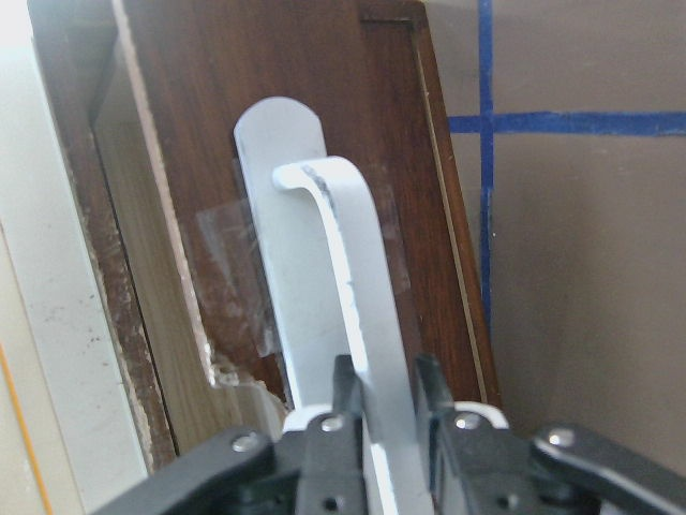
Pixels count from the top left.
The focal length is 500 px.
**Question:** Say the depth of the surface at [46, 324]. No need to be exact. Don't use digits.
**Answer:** Two hundred ten millimetres.

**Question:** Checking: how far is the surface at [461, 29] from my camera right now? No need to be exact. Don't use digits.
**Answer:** Two hundred seventy-five millimetres.

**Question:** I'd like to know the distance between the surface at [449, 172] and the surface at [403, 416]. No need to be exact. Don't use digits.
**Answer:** One hundred ninety-two millimetres.

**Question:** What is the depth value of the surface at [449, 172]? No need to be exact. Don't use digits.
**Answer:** Three hundred millimetres.

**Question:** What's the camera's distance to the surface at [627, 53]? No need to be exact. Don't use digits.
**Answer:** Two hundred three millimetres.

